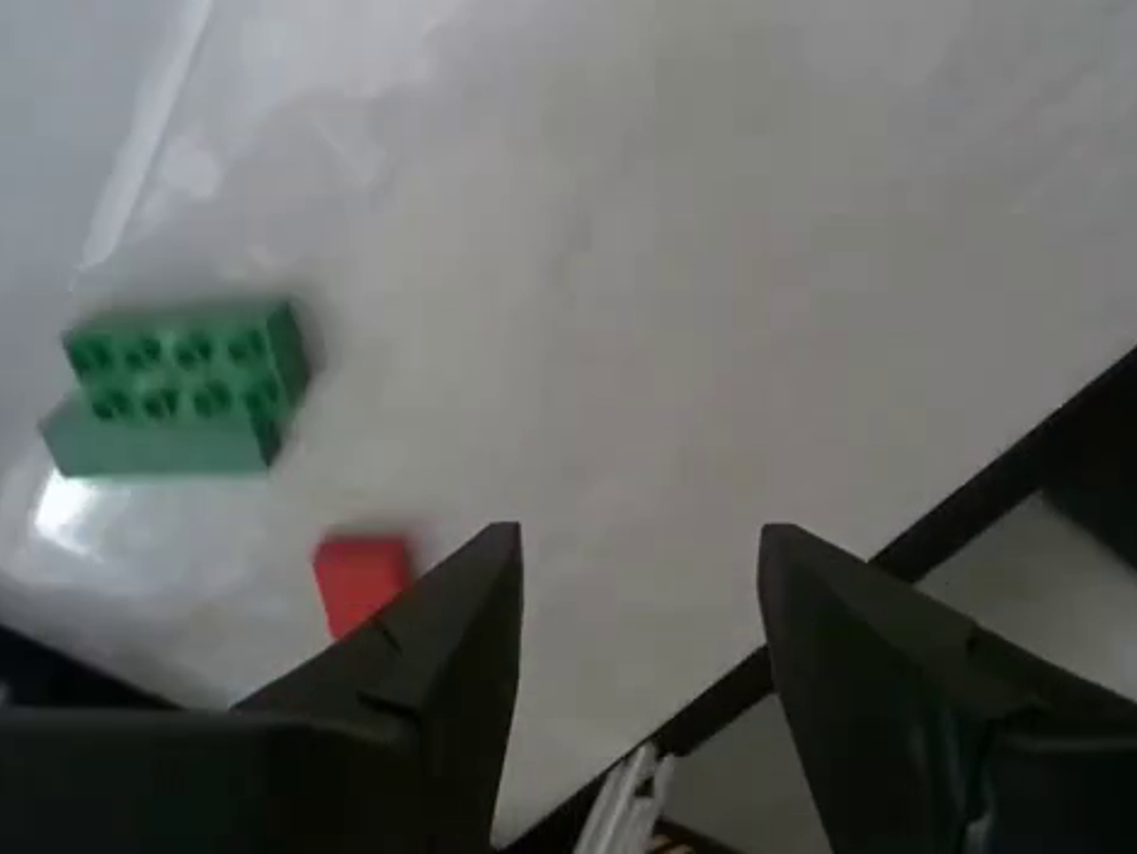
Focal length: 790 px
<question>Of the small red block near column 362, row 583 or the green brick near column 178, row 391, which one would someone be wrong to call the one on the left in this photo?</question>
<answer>the small red block</answer>
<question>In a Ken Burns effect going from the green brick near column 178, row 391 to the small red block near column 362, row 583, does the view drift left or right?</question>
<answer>right</answer>
